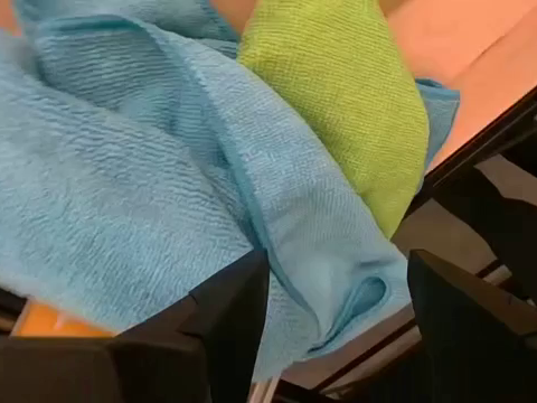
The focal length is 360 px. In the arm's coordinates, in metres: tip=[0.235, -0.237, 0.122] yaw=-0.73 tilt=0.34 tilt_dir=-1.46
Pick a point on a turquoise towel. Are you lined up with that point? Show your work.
Turquoise towel: pixel (140, 167)
Going straight down, the gripper lands at: (302, 184)
Gap right in the picture ≈ -0.057 m
Gap up in the picture ≈ 0.023 m
Picture right, in the arm's axes = (cos(yaw), sin(yaw)) = (cos(-0.73), sin(-0.73)) = (0.745, -0.667)
Picture up, in the arm's axes = (-sin(yaw), cos(yaw)) = (0.667, 0.745)
Move = gap right × picture right + gap up × picture up = -0.057 × (0.745, -0.667) + 0.023 × (0.667, 0.745) = (-0.027, 0.055) m
Goal = tip + move = (0.235, -0.237) + (-0.027, 0.055) = (0.208, -0.182) m
Distance to move = √((-0.027)² + 0.055²) = 0.061 m
Lined up (within 0.02 m)? 0.061 ≥ 0.02, so no
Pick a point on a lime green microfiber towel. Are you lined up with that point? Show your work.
Lime green microfiber towel: pixel (319, 49)
Going straight down, the gripper lands at: (302, 184)
Gap right in the picture ≈ 0.014 m
Gap up in the picture ≈ 0.049 m
Picture right, in the arm's axes = (cos(yaw), sin(yaw)) = (cos(-0.73), sin(-0.73)) = (0.745, -0.667)
Picture up, in the arm's axes = (-sin(yaw), cos(yaw)) = (0.667, 0.745)
Move = gap right × picture right + gap up × picture up = 0.014 × (0.745, -0.667) + 0.049 × (0.667, 0.745) = (0.043, 0.027) m
Goal = tip + move = (0.235, -0.237) + (0.043, 0.027) = (0.278, -0.210) m
Distance to move = √(0.043² + 0.027²) = 0.051 m
Lined up (within 0.02 m)? 0.051 ≥ 0.02, so no
